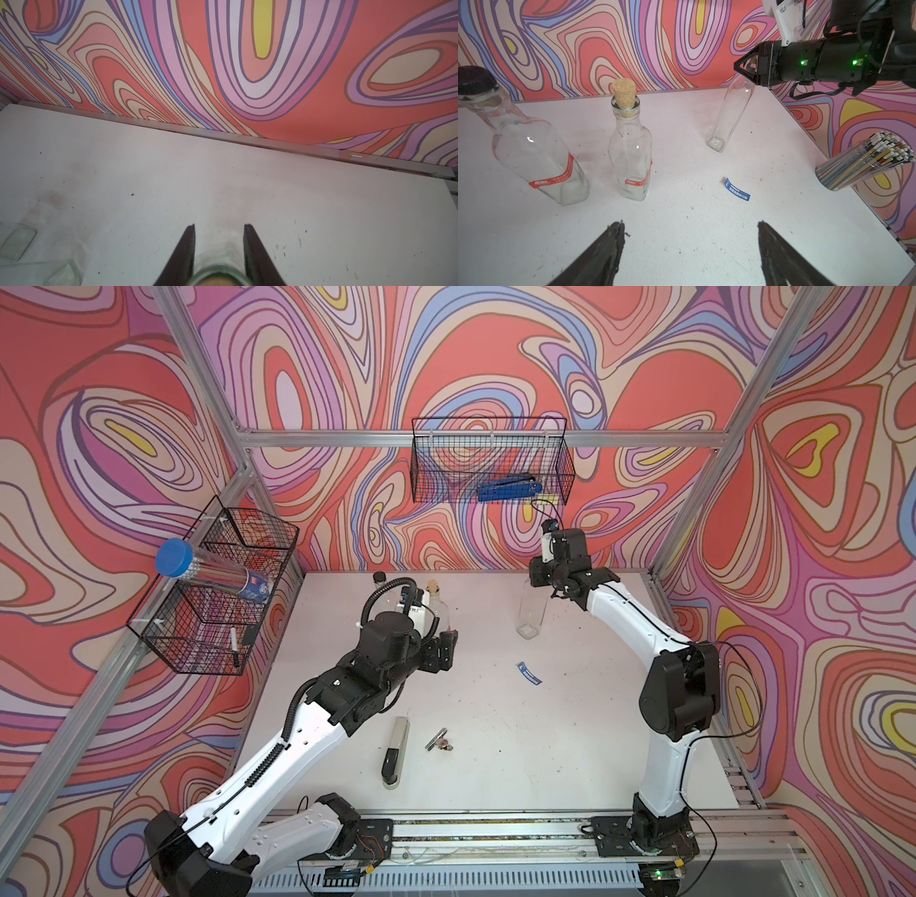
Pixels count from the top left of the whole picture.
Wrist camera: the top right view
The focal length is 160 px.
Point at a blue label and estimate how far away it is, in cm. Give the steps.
Position in the image: (737, 193)
Endpoints: (724, 182), (748, 200)
Span in the image = √((748 - 724)² + (200 - 182)²) = 30 px
Physical span ≈ 7.5 cm
Distance from the camera = focal length × physical span / span in the image = 160 × 7.5 / 30 = 40.0 cm
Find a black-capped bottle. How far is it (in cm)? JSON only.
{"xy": [532, 154], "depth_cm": 19.8}
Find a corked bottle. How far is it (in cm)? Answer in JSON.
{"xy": [630, 154], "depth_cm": 22.1}
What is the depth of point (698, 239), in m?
0.352
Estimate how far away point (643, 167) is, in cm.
25.2
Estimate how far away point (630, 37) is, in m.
0.456
